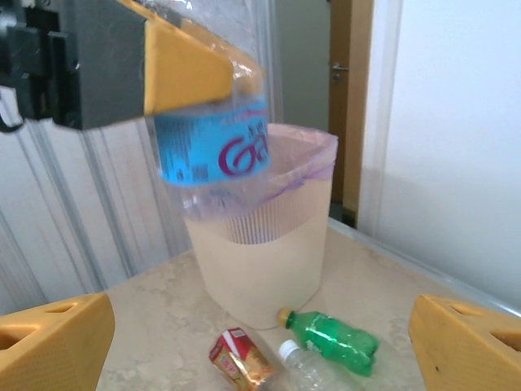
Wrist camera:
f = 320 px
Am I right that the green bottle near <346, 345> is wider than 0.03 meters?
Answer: Yes
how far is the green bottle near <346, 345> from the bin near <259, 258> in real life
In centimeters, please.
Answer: Around 18.5 centimeters
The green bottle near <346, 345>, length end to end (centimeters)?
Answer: Around 16.3 centimeters
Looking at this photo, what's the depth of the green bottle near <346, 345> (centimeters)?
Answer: Around 47.9 centimeters
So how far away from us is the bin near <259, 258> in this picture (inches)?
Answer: Around 19.2 inches
